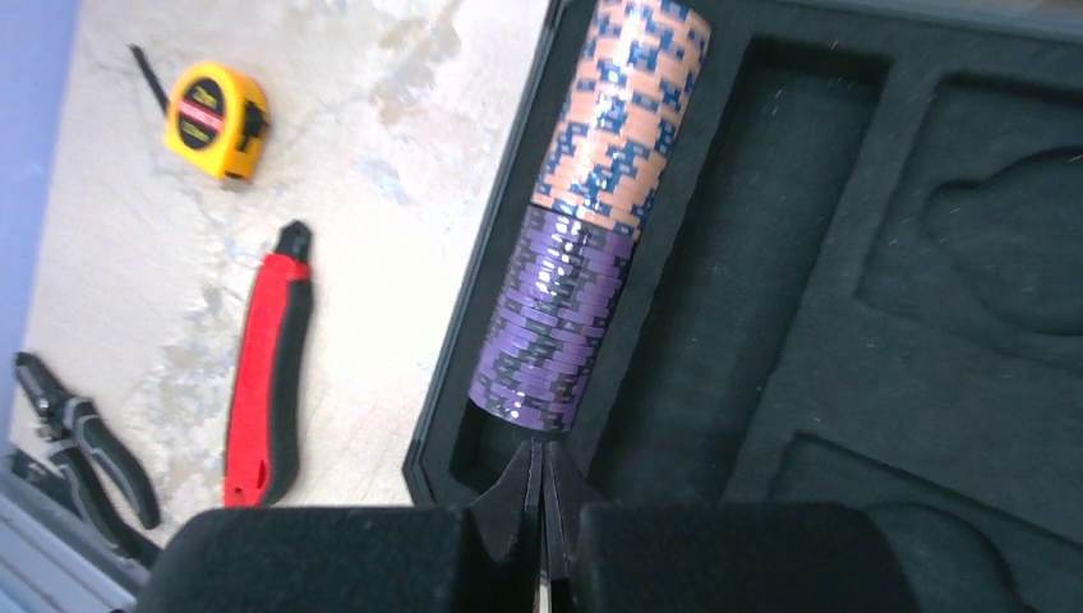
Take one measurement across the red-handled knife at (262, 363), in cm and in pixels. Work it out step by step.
Physical size ≈ 3.1 cm
Endpoints: (238, 361), (299, 367)
Size in pixels = sqrt((299 - 238)^2 + (367 - 361)^2) = 61 px
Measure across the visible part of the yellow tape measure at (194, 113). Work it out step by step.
Physical size ≈ 5.4 cm
Endpoints: (185, 158), (205, 62)
Size in pixels = sqrt((205 - 185)^2 + (158 - 62)^2) = 98 px
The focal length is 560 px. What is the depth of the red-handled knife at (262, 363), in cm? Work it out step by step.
Depth = focal length * physical size / size in pixels = 560 * 3.1 / 61 = 28.5 cm
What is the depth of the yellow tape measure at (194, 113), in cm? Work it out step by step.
Depth = focal length * physical size / size in pixels = 560 * 5.4 / 98 = 30.9 cm
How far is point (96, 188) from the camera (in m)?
0.371
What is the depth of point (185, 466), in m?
0.340
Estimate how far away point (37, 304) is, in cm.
39.8
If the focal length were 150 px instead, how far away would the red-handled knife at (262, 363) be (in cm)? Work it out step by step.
Depth = focal length * physical size / size in pixels = 150 * 3.1 / 61 = 7.6 cm
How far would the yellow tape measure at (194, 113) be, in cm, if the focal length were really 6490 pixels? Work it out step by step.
Depth = focal length * physical size / size in pixels = 6490 * 5.4 / 98 = 357.6 cm
